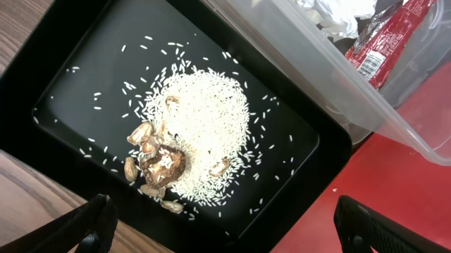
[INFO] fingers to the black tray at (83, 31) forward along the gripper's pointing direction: 14.6cm
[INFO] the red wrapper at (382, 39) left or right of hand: Right
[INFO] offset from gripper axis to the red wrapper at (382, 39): Right 15.2cm, up 5.2cm
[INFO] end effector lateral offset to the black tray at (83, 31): Left 12.5cm
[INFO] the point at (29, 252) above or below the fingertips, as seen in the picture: Below
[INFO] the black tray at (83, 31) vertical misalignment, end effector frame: Up 6.1cm
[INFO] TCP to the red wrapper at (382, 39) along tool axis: 16.3cm
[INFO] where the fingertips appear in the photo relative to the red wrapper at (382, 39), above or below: Below
